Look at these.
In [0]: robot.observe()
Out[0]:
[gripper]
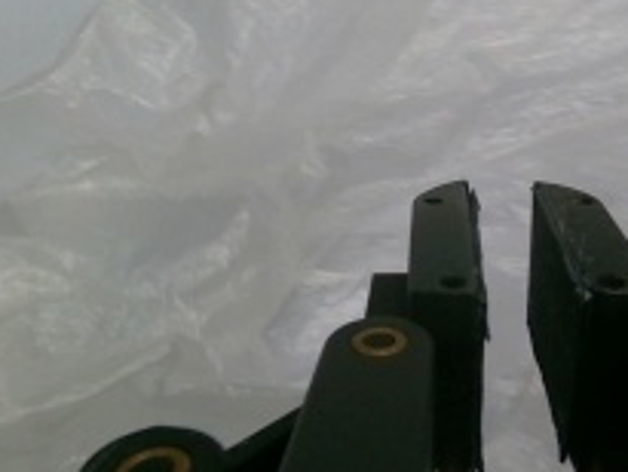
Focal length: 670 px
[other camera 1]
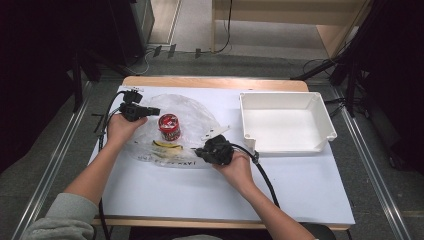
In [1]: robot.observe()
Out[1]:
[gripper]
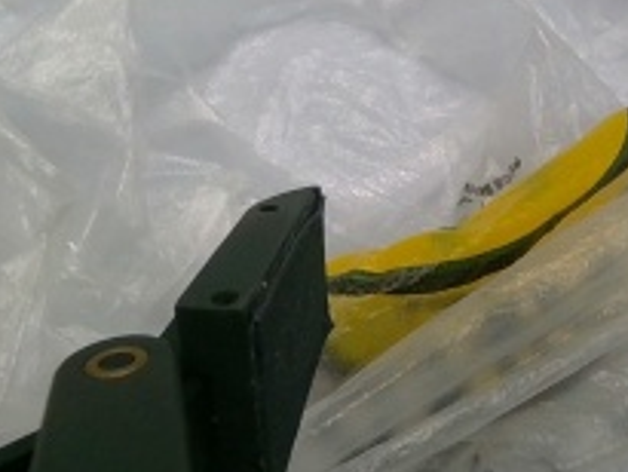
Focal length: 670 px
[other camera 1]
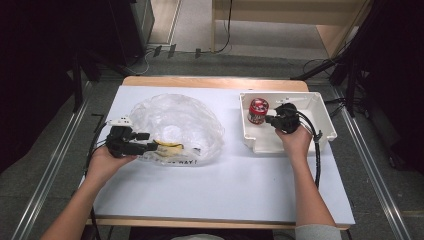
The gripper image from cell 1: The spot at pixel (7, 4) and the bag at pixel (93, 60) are 40 mm apart.
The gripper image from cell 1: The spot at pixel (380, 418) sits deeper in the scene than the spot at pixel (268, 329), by 46 mm.
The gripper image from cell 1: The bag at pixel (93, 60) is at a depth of 163 mm.
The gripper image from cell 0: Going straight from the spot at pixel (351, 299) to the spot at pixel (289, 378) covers 25 mm.
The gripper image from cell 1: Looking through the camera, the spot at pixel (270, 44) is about 201 mm away.
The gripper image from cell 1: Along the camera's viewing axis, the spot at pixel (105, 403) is 68 mm out.
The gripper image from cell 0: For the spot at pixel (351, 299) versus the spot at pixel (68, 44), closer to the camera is the spot at pixel (351, 299).
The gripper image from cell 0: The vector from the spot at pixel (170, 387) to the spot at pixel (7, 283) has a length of 45 mm.
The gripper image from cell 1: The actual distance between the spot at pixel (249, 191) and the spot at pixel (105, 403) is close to 106 mm.
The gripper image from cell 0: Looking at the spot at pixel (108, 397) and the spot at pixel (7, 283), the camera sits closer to the spot at pixel (108, 397).
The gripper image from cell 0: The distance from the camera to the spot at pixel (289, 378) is 127 mm.
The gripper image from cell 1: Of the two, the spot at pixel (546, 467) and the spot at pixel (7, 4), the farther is the spot at pixel (7, 4).
